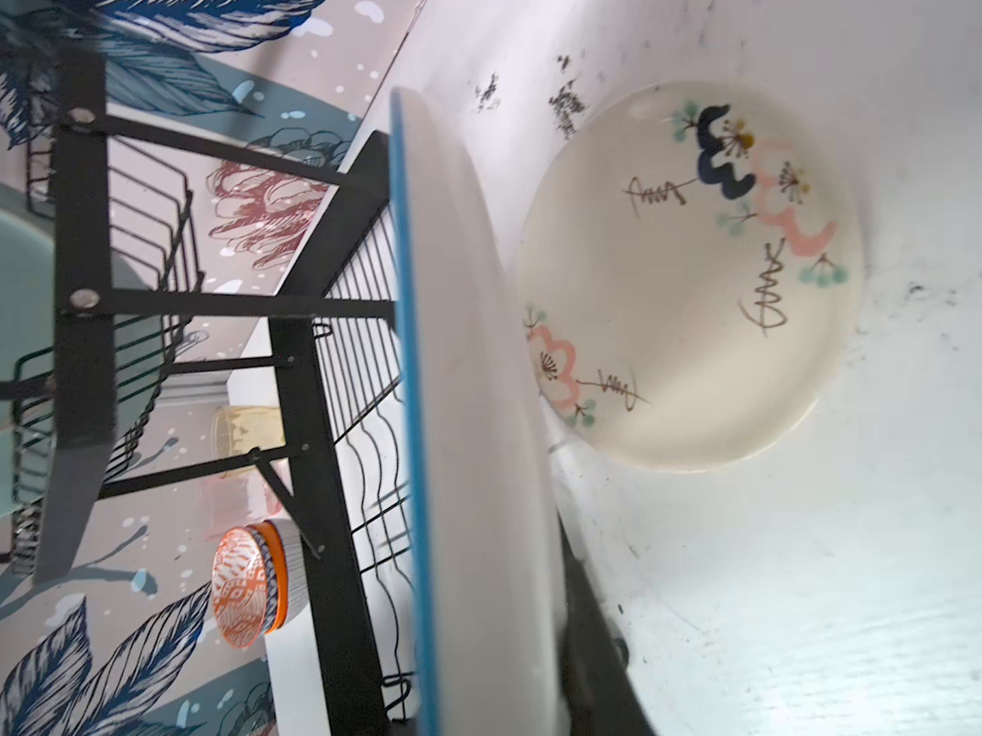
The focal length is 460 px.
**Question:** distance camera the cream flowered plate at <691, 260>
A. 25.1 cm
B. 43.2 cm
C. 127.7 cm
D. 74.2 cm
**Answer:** A

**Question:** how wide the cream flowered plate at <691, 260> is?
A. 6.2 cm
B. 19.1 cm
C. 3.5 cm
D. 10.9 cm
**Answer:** B

